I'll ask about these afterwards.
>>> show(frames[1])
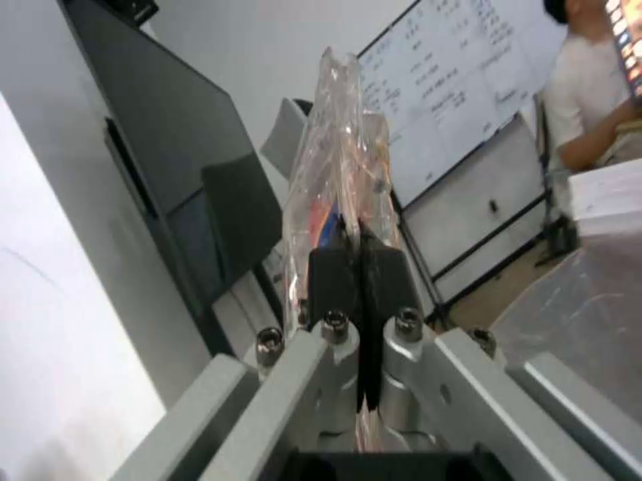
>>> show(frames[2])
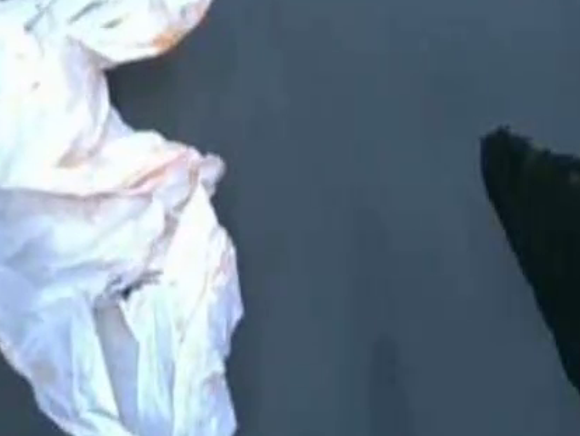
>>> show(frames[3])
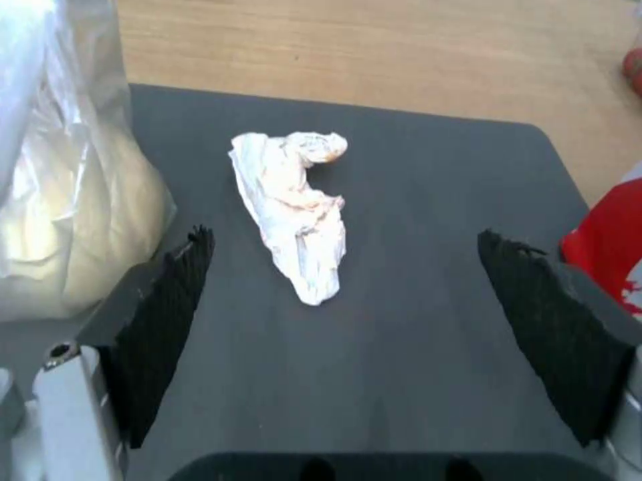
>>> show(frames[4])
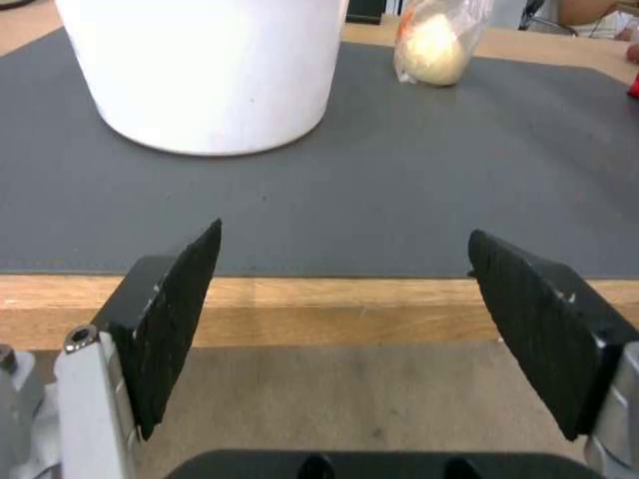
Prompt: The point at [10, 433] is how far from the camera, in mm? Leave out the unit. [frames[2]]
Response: 129

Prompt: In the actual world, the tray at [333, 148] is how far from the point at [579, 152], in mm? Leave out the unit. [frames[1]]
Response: 1787

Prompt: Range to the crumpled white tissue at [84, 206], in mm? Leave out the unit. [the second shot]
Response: 132

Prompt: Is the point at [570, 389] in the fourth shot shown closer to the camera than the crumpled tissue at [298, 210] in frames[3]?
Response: yes

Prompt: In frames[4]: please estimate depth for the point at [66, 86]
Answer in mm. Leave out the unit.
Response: 273

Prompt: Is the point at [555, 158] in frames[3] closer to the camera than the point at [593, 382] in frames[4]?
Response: no

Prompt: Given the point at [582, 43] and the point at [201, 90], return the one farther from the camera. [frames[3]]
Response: point at [582, 43]

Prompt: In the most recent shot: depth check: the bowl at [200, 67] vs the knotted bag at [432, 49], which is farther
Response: knotted bag

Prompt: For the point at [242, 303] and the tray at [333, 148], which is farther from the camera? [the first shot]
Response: point at [242, 303]

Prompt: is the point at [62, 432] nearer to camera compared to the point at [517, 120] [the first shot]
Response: yes

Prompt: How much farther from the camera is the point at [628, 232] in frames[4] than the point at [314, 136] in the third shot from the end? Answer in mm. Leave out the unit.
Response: 45

